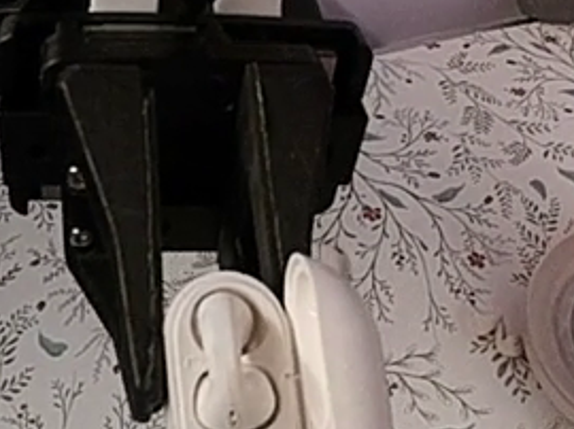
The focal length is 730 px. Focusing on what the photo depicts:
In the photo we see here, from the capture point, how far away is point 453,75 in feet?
2.235

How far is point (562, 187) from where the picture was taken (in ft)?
1.890

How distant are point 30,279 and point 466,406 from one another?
332 millimetres

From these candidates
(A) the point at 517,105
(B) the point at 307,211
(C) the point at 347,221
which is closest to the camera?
(B) the point at 307,211

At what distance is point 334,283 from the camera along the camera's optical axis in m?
0.129

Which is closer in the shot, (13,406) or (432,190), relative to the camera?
(13,406)

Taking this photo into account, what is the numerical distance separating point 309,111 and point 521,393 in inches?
13.81

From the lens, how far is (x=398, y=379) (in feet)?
1.523

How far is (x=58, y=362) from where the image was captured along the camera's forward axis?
47.9 cm

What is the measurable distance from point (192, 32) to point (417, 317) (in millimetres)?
360

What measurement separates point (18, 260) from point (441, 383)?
332 mm

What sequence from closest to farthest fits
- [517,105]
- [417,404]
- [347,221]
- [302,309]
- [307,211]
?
[302,309]
[307,211]
[417,404]
[347,221]
[517,105]

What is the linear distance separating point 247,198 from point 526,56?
617 millimetres

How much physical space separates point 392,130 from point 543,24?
25.6 centimetres

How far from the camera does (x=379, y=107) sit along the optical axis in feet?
2.140

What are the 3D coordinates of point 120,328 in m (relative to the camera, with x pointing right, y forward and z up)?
(-0.033, 0.143, -0.023)

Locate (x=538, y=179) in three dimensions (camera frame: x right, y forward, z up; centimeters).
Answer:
(21.1, 58.4, 2.9)

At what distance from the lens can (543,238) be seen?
0.540m

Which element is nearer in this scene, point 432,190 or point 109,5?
point 109,5

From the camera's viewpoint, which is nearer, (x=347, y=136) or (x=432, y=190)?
(x=347, y=136)

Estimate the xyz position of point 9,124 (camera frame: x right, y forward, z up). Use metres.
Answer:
(-0.074, 0.182, 0.024)

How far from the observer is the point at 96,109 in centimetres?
15.6

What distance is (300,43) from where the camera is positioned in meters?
0.192
